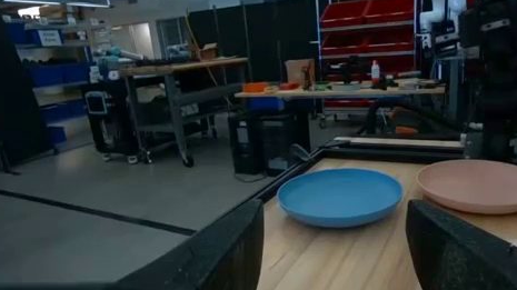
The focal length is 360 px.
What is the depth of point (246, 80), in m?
4.33
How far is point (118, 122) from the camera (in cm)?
403.6
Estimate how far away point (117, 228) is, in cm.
256.7
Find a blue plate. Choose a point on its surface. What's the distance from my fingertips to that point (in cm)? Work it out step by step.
Where the fingertips would meet: at (342, 219), depth ≈ 11.0 cm
Blue plate: at (337, 198), depth ≈ 60.6 cm
Ahead = object depth − fingertip depth = 60.6 − 11.0 = 49.6 cm
Right of the fingertips ≈ 3.8 cm
Down from the fingertips ≈ 5.1 cm
Straight-line distance = √(ahead² + right² + down²) = √(49.6² + 3.8² + 5.1²) = 50.0 cm
